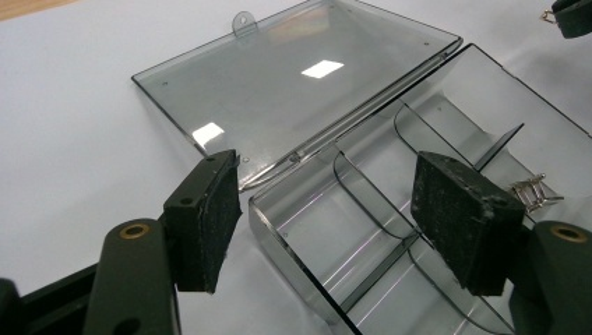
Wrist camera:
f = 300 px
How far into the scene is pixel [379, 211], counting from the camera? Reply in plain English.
Roughly 18.0 cm.
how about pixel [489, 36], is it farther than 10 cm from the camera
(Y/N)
Y.
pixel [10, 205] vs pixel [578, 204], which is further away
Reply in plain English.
pixel [578, 204]
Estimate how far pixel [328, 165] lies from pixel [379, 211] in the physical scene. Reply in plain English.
Somewhere around 4.0 cm.
